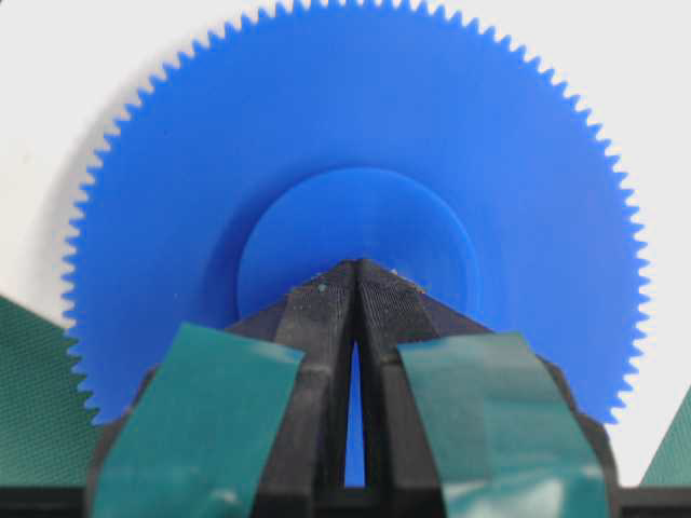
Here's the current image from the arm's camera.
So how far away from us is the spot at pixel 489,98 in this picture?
The depth is 166 mm.
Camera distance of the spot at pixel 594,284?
It's 166 mm away.
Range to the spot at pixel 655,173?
The spot at pixel 655,173 sits about 175 mm away.
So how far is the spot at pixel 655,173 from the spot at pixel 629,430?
My estimate is 67 mm.
